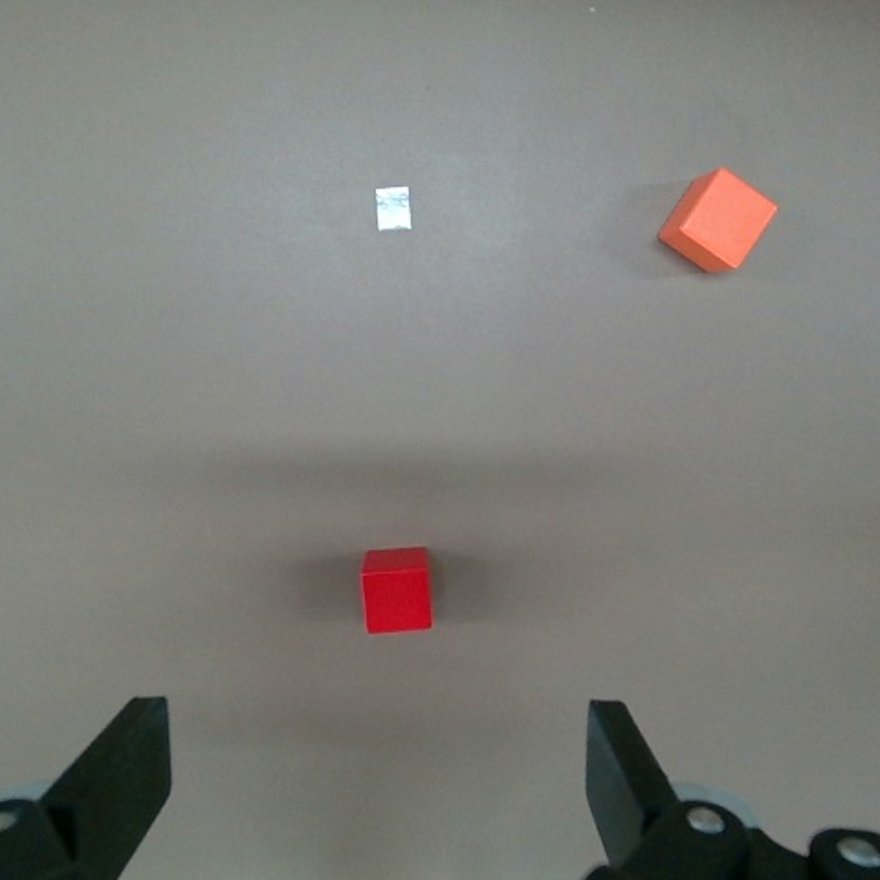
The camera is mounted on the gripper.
Q: Using screen coordinates where y increases downward, is the dy needed to move a cursor from the red block @ (396, 594) to the orange-red cube @ (723, 215) positive or negative?
A: negative
Q: Using only one horizontal arrow key, which one, right or left, walks a crosshair from the red block @ (396, 594) onto the orange-red cube @ (723, 215)?
A: right
Q: Spin the picture a full turn in its own plane. Which side of the orange-red cube @ (723, 215) is the red block @ (396, 594) on then, left or right?
A: left
